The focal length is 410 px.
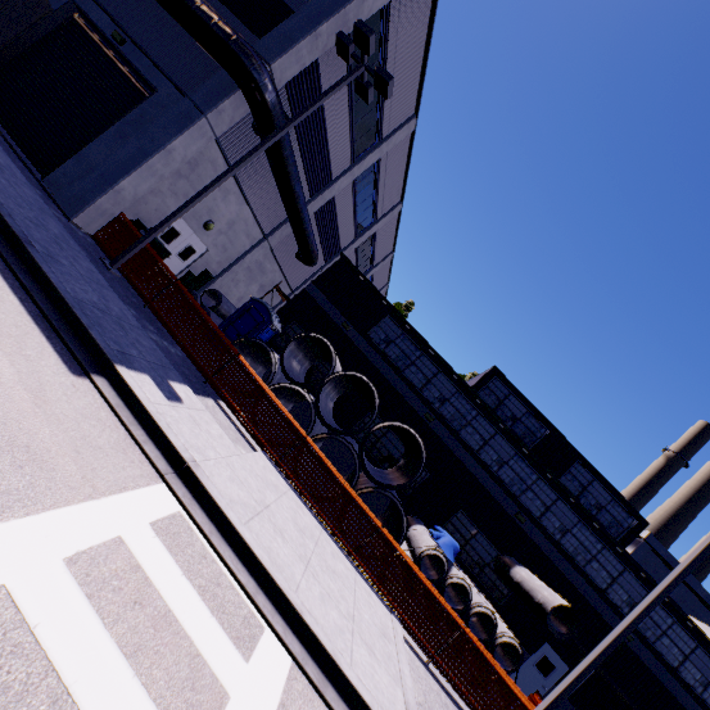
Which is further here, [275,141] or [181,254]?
[181,254]

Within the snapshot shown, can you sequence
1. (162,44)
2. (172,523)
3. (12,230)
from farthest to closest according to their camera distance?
(162,44)
(12,230)
(172,523)

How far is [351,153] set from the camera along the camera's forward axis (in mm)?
19829

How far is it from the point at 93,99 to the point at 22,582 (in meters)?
15.4

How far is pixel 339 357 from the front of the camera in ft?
67.2

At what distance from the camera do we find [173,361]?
33.8 feet

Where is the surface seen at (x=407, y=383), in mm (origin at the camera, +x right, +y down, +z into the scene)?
(2521, 1355, 20193)

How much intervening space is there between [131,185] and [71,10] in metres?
7.31

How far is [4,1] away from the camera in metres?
8.77

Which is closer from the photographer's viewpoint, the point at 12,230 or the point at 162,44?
the point at 12,230

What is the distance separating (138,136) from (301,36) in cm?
587

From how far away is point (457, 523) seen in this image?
19.1m

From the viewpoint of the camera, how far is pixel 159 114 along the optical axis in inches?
489

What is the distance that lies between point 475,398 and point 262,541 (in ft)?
50.5

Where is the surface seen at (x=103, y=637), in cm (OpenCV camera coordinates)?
(-197, 220, 312)

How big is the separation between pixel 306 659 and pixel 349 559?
5088mm

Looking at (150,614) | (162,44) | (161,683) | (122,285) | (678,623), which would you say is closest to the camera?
(161,683)

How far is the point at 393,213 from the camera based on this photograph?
2945 cm

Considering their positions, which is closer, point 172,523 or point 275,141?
point 172,523

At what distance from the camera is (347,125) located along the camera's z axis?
1788 centimetres

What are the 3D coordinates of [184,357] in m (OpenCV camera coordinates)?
(-4.91, 0.06, 11.55)

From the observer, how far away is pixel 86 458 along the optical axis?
179 inches

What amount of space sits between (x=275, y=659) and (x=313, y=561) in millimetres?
2925
